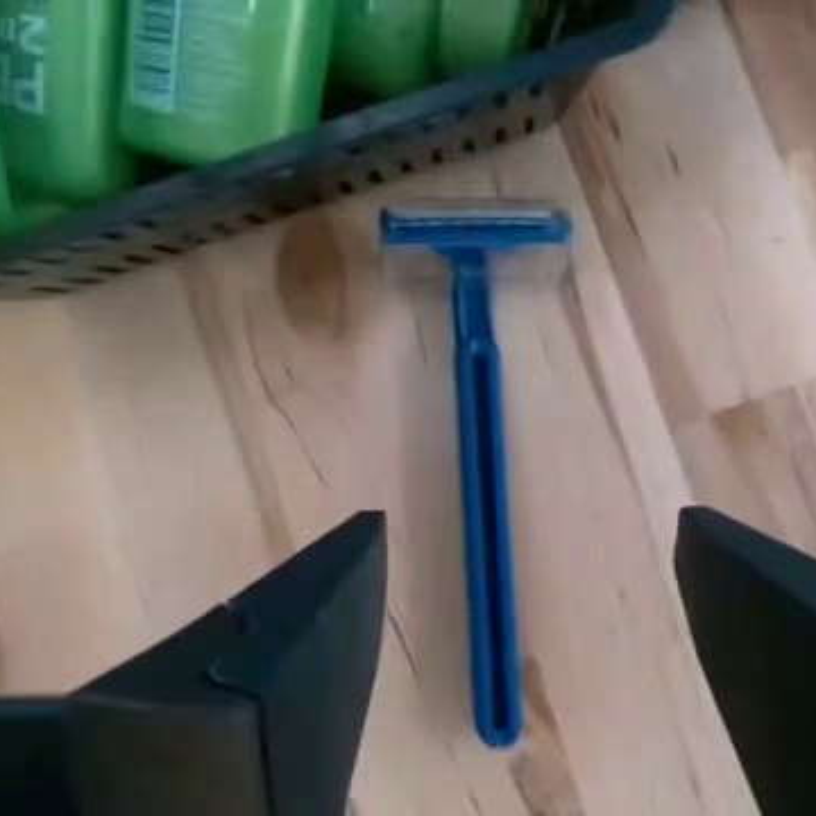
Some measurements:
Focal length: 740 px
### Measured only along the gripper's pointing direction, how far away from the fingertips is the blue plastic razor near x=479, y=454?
Close to 49 mm.

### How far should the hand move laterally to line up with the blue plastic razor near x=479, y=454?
For the blue plastic razor near x=479, y=454: 10 mm left.

